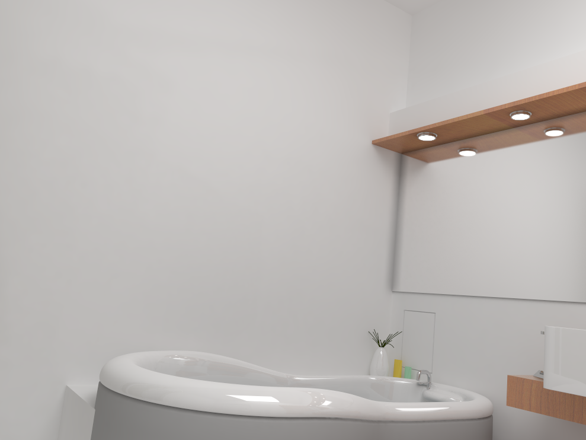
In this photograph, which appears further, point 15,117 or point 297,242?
point 297,242

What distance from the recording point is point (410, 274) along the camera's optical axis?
125 inches

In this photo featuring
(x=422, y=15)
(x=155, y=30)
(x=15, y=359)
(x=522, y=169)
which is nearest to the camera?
(x=15, y=359)

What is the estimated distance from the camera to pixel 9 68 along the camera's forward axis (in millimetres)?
2123

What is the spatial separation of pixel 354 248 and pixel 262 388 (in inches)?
64.0

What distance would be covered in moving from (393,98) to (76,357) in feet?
7.82

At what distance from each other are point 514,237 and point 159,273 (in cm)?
175

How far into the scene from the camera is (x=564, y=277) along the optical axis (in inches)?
94.7

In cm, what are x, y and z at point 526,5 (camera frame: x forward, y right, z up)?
(283, 126, 115)

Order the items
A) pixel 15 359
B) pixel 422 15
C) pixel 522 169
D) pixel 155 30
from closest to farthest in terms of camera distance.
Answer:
pixel 15 359 → pixel 155 30 → pixel 522 169 → pixel 422 15

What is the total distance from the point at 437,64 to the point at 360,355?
1847 millimetres

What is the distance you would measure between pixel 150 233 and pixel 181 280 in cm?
27

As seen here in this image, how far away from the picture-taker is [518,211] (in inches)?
104

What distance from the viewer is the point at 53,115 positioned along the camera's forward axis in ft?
7.24

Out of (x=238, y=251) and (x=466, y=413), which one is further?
(x=238, y=251)

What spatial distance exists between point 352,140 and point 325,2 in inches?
32.8

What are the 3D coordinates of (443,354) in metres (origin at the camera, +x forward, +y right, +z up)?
(2.89, 0.83, -0.74)

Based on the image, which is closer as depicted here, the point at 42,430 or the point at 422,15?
the point at 42,430

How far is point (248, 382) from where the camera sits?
7.98 feet

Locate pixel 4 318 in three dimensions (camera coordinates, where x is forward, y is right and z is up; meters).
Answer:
(2.06, -1.13, -0.38)

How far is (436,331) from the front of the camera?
2.95 m

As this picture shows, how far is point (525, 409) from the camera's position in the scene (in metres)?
2.09

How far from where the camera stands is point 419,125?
3132 mm
